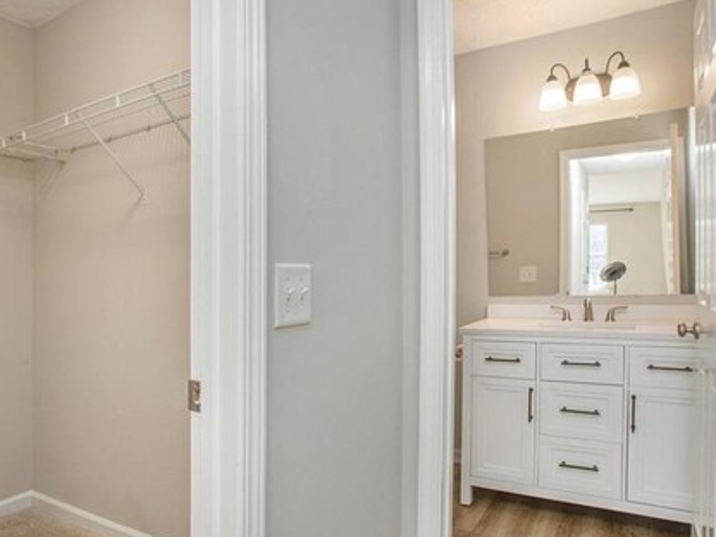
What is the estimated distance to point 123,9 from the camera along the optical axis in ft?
7.47

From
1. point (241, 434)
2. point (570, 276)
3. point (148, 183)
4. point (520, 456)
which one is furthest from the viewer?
point (570, 276)

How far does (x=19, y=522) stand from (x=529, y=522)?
241cm

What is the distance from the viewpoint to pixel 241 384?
91 cm

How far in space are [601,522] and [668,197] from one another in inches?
65.4

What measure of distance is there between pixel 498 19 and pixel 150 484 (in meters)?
2.90

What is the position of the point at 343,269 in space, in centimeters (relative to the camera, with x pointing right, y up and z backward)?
(-4, 0, -124)

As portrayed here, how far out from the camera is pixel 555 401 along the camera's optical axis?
2502 mm

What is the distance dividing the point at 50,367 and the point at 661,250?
3157mm

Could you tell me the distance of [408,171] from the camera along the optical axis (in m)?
1.54

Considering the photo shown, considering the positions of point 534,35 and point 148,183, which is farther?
point 534,35

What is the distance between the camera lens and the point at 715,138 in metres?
1.51

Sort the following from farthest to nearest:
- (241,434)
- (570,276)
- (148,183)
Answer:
(570,276), (148,183), (241,434)

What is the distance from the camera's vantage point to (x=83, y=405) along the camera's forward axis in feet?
7.66

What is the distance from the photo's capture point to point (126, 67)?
2.25 metres

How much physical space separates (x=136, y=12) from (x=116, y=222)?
0.89 meters

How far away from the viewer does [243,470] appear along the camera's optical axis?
914 millimetres

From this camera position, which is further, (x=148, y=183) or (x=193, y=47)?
(x=148, y=183)

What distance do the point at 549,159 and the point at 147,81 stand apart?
7.17ft

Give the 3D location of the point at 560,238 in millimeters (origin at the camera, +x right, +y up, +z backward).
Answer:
(1142, 164, -3052)

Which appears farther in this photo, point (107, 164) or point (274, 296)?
point (107, 164)

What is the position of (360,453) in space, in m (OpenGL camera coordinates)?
(0.00, -0.47, -1.31)

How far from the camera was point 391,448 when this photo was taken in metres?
1.47
